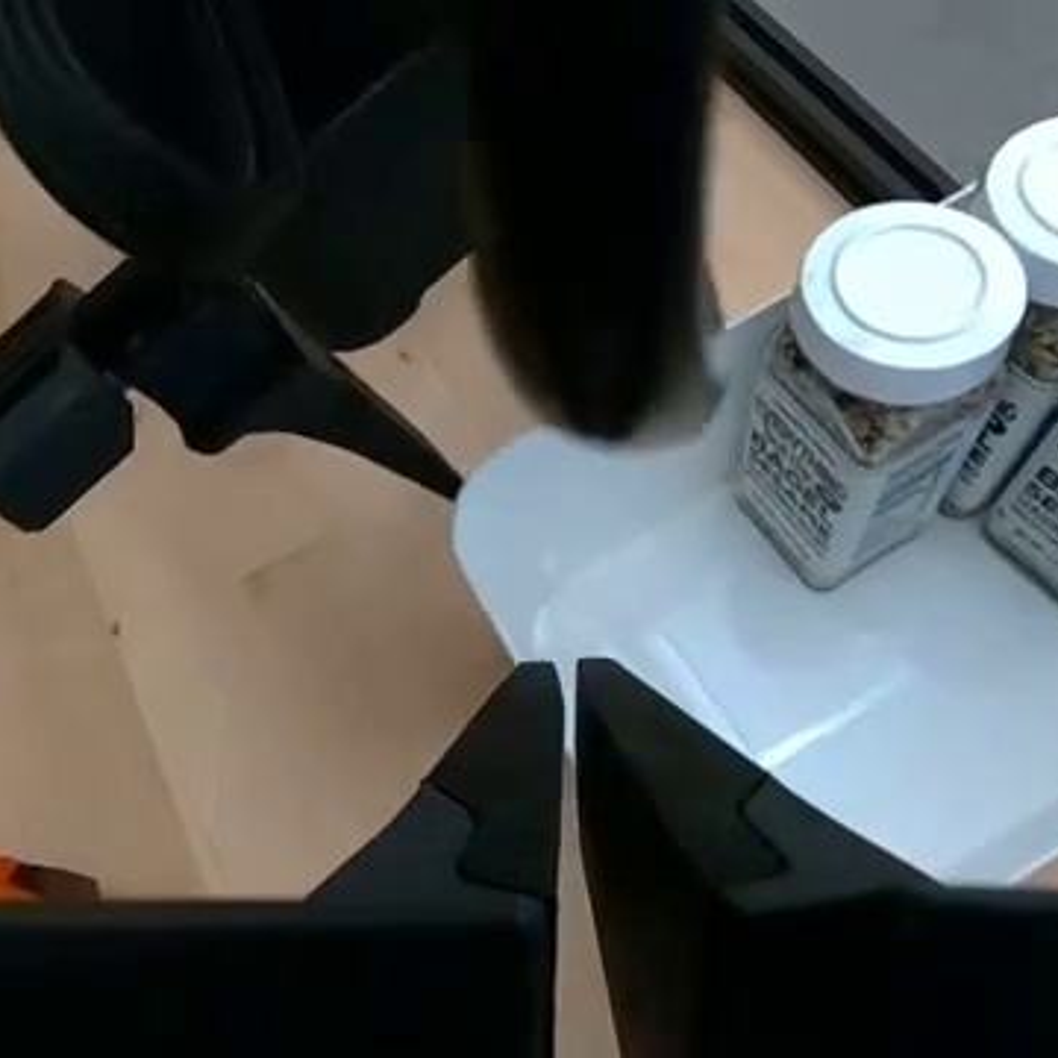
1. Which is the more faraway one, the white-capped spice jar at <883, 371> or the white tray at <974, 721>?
white tray
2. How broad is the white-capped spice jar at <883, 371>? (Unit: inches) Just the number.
2.1
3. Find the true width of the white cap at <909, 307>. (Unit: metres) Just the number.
0.043
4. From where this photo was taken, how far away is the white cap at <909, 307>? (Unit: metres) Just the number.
0.192
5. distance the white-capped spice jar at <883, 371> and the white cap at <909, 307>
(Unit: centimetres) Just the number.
1.4
